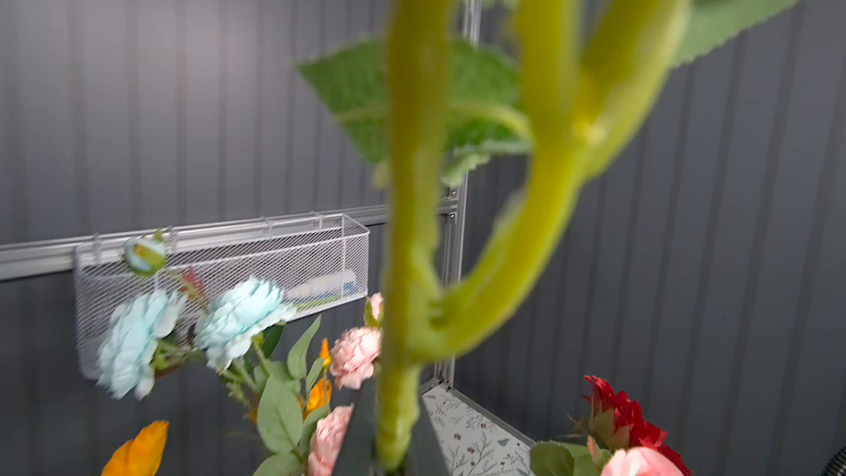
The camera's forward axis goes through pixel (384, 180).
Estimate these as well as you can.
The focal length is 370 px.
Determine the vector, in cm, from the camera's origin to the green leaf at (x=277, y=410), with components along x right, y down, z forward.
(-8.7, 17.0, 29.8)
